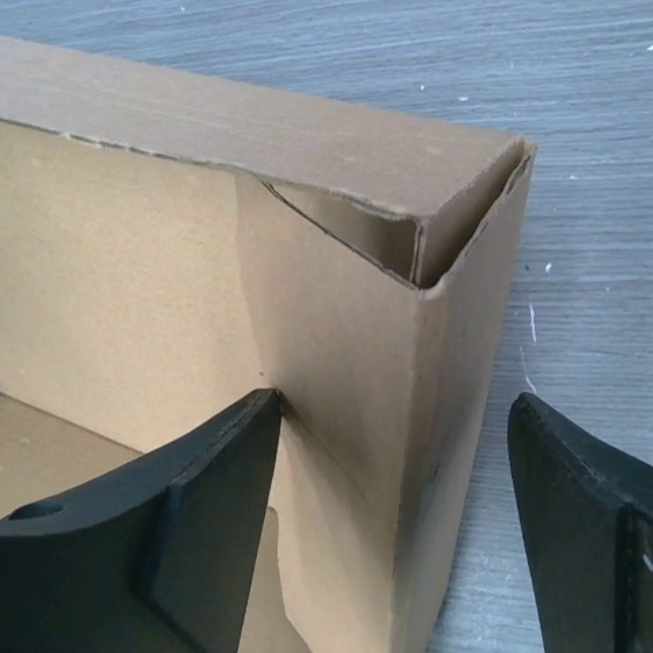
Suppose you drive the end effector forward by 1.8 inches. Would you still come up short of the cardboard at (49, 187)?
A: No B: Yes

B

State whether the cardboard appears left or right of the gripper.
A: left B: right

A

